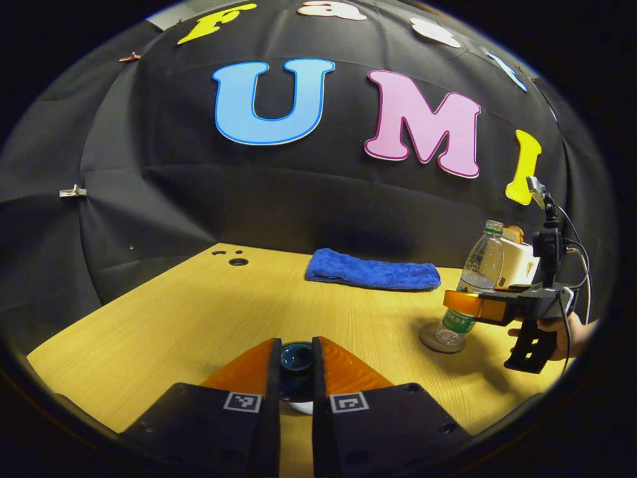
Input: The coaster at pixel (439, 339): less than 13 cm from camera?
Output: No
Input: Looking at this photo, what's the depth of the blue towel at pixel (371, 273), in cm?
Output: About 53.3 cm
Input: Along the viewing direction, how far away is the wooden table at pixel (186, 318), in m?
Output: About 0.289 m
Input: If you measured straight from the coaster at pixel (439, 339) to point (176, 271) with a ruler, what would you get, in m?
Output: About 0.612 m
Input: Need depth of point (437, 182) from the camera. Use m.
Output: About 0.498 m
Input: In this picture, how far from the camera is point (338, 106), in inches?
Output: About 17.2 in
